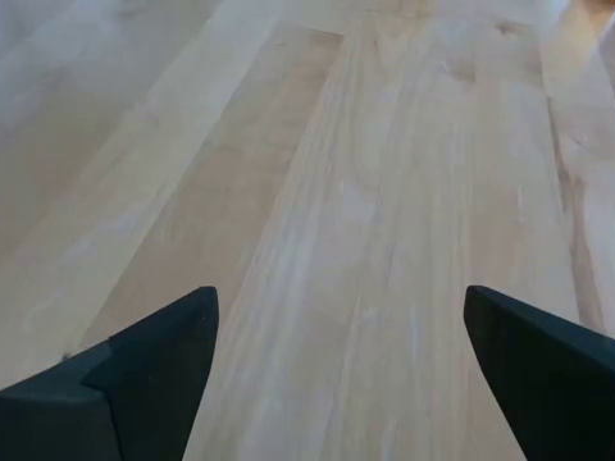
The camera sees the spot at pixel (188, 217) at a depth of 0.186 m.
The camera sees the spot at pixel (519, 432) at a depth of 0.085 m.
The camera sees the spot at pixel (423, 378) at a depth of 0.152 m.
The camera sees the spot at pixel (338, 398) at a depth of 0.144 m.
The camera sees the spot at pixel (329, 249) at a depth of 0.182 m.
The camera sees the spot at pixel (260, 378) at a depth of 0.146 m.
